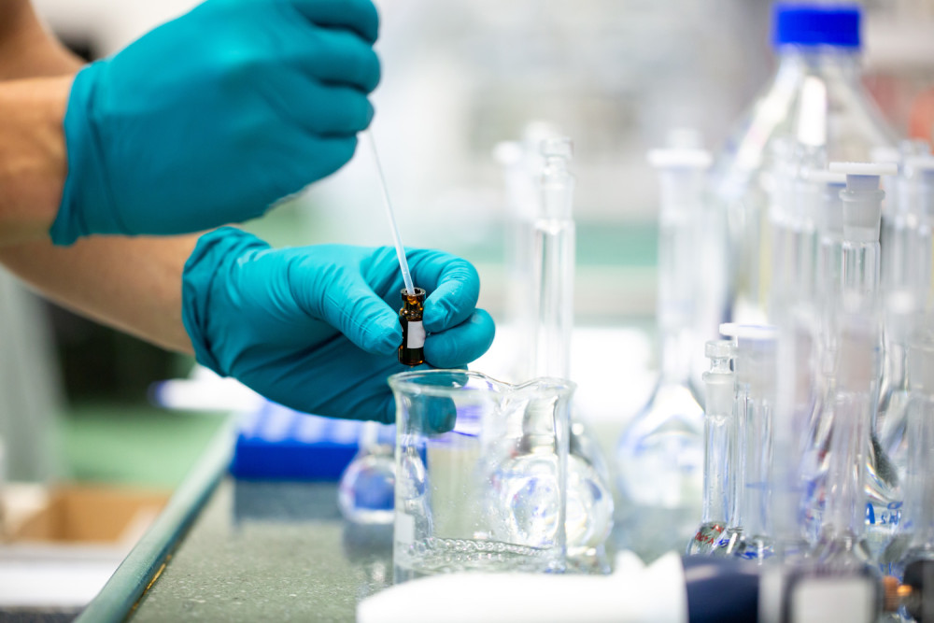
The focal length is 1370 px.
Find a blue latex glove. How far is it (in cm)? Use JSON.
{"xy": [322, 318], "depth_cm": 60.8}
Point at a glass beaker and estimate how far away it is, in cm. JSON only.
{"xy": [479, 473], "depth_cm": 52.2}
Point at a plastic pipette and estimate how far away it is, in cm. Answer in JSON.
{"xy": [392, 219], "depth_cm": 59.8}
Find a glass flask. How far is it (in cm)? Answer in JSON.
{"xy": [558, 346], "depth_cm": 60.5}
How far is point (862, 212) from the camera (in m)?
0.512
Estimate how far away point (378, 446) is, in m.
0.687
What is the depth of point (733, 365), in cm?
53.8
